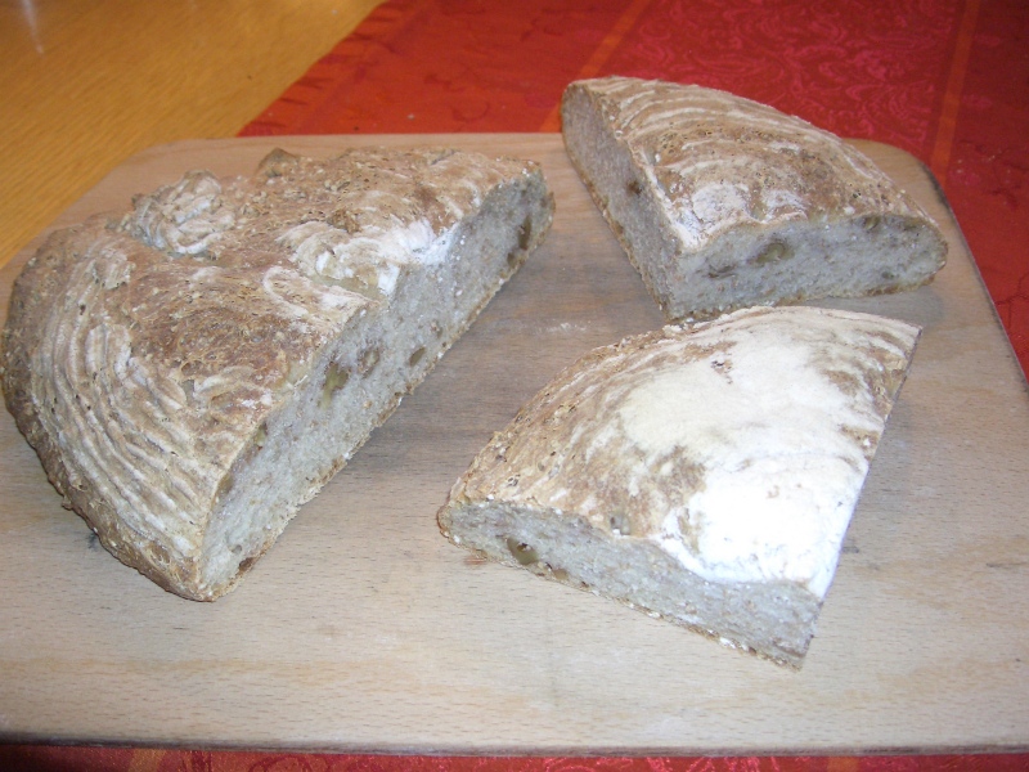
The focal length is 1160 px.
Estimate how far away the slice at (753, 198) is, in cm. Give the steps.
Edges: (563, 95), (945, 262)
Physical span ≈ 18.3 cm
Span in the image = sqrt((945 - 563)^2 + (262 - 95)^2) = 417 px
Distance = focal length * physical span / span in the image = 1160 * 18.3 / 417 = 50.9 cm
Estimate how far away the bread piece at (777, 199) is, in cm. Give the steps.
Edges: (564, 94), (943, 265)
Physical span ≈ 18.3 cm
Span in the image = sqrt((943 - 564)^2 + (265 - 94)^2) = 416 px
Distance = focal length * physical span / span in the image = 1160 * 18.3 / 416 = 51.0 cm
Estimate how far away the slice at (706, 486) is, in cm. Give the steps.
Edges: (451, 486), (819, 616)
Physical span ≈ 13.7 cm
Span in the image = sqrt((819 - 451)^2 + (616 - 486)^2) = 390 px
Distance = focal length * physical span / span in the image = 1160 * 13.7 / 390 = 40.7 cm
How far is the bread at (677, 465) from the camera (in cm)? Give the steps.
Edges: (453, 485), (819, 616)
Physical span ≈ 13.6 cm
Span in the image = sqrt((819 - 453)^2 + (616 - 485)^2) = 389 px
Distance = focal length * physical span / span in the image = 1160 * 13.6 / 389 = 40.6 cm
